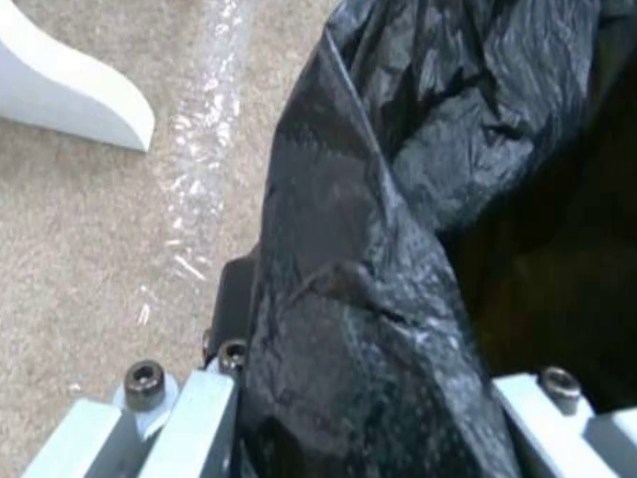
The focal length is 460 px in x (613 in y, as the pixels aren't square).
What's the camera's distance to the point at (186, 289)?
Answer: About 34.4 centimeters.
What is the depth value of the point at (217, 146)?
Answer: Roughly 38.8 centimeters.
What's the camera's distance to the point at (142, 151)?
Answer: About 37.7 centimeters from the camera.
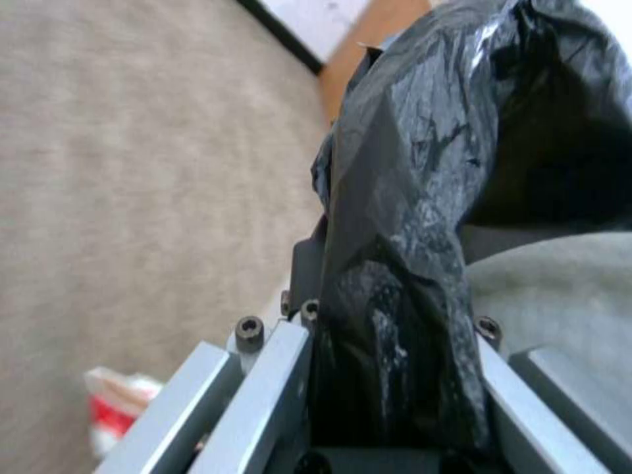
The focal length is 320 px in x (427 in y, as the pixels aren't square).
What's the camera's distance to the point at (78, 422)?
Answer: About 36.1 centimeters.
What is the depth value of the point at (164, 432)?
Answer: Roughly 7.1 centimeters.
What's the camera's distance to the point at (174, 361)?
Answer: About 46.4 centimeters from the camera.
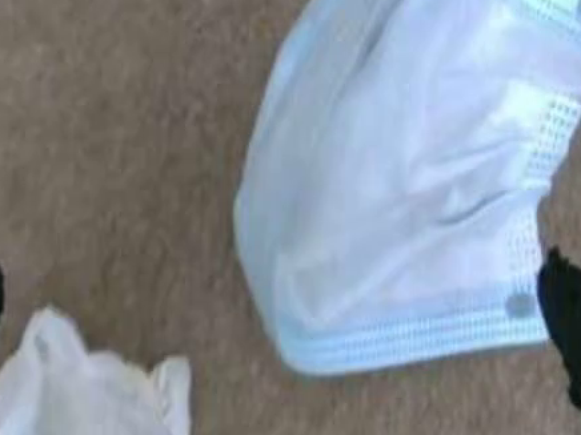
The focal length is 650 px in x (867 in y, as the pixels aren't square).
What's the camera's distance to the light-blue face mask @ (417, 193)?
Answer: About 17.1 centimeters.
What is the depth value of the point at (397, 93)?
Answer: Roughly 16.4 centimeters.
What's the camera's distance to the point at (205, 262)?
Answer: About 19.0 centimeters from the camera.
